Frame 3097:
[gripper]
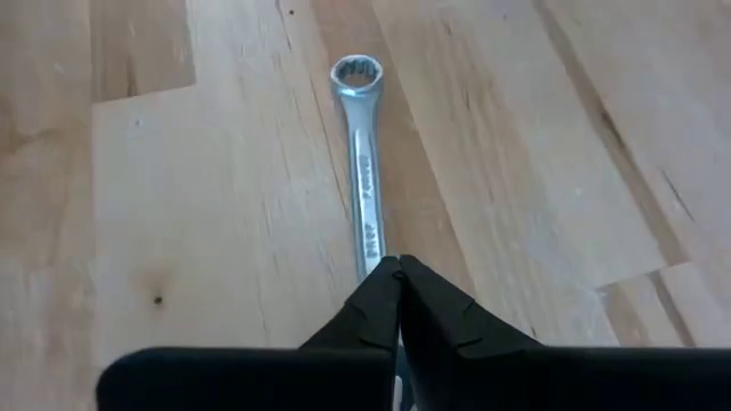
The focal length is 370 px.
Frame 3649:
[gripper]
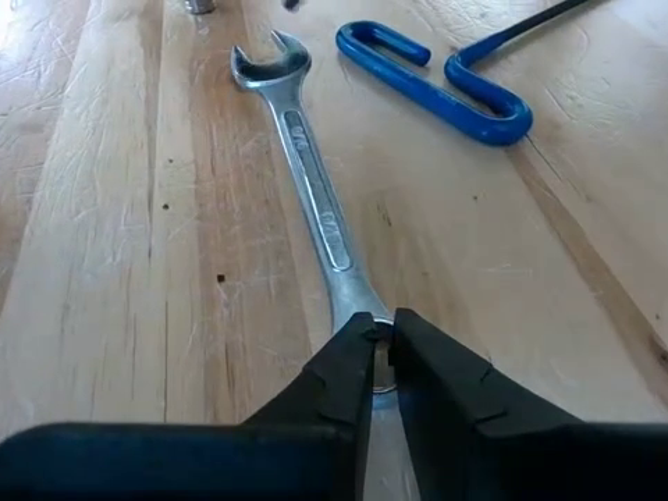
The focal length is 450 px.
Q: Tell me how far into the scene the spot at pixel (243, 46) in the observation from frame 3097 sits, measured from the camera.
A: 16.8 cm
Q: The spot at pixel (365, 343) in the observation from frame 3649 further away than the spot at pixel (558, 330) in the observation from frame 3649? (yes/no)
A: no
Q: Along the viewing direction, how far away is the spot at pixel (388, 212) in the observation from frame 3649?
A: 15.1 cm
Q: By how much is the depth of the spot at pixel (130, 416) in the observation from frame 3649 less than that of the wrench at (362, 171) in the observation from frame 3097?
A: 2.8 cm
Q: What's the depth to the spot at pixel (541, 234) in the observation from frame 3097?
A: 14.3 cm
